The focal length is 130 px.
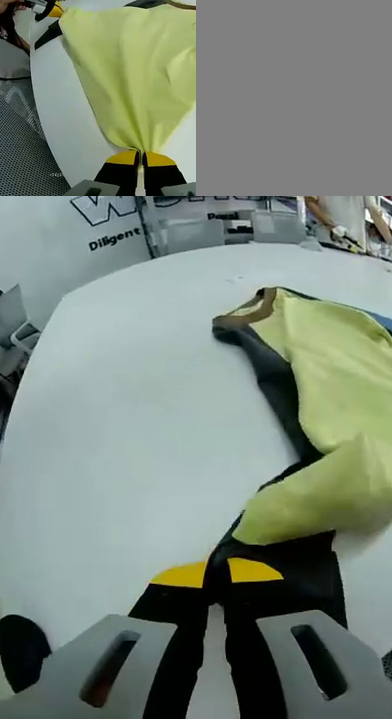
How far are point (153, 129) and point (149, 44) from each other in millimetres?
129

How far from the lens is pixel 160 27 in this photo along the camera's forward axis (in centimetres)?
18.1

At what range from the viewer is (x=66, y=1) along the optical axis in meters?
0.404

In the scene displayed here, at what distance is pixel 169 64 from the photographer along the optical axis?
148 mm

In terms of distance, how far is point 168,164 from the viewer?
74 millimetres

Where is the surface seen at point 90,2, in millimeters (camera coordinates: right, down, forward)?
(-48, -298, 323)

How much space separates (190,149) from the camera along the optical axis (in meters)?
0.105

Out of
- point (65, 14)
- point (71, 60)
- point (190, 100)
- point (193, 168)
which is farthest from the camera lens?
point (65, 14)

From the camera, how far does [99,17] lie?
0.234 meters

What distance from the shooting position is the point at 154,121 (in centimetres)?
12.8

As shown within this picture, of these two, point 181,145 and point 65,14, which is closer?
point 181,145

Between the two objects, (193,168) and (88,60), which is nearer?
(193,168)

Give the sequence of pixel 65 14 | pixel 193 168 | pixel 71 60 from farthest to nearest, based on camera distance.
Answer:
pixel 65 14 → pixel 71 60 → pixel 193 168

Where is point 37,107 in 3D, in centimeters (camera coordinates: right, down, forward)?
(-10.4, 1.6, 19.7)

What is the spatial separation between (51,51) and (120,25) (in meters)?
0.150

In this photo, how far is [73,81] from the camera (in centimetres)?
19.2

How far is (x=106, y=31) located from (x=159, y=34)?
9.4 cm

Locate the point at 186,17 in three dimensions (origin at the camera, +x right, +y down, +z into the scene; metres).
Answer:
(0.169, -0.171, 0.176)

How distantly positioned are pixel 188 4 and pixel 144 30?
0.209 meters

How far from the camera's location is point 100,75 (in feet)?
0.568

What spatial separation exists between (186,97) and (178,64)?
2.04 inches

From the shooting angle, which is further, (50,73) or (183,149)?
(50,73)

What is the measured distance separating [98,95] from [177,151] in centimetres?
11.7
